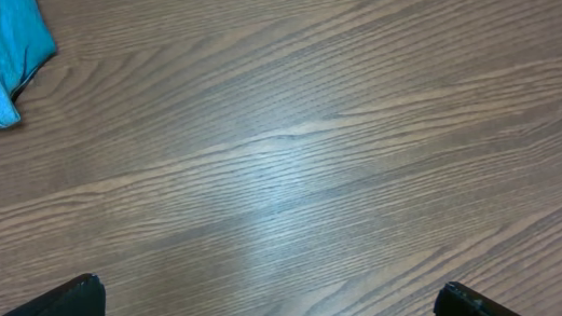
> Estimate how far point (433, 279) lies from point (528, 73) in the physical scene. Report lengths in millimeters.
267
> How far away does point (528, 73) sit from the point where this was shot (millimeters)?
417
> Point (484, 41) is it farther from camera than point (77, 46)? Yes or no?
Yes
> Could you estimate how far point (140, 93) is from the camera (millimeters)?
355
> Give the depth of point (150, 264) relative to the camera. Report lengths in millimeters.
322
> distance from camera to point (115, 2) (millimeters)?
373
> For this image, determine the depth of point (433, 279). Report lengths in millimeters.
352
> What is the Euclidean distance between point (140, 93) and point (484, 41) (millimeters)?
394
